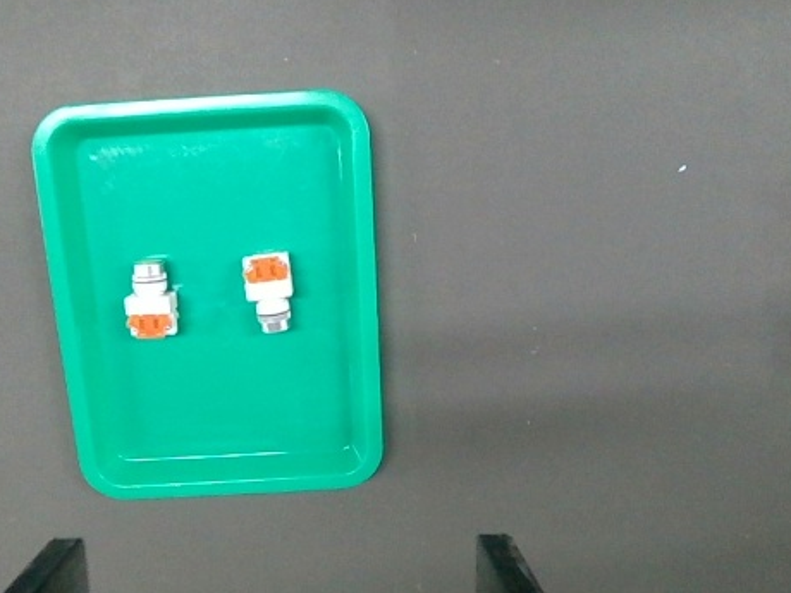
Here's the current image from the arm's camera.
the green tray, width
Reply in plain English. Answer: I'd put it at 0.261 metres.
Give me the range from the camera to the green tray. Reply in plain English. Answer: Depth: 0.548 metres.
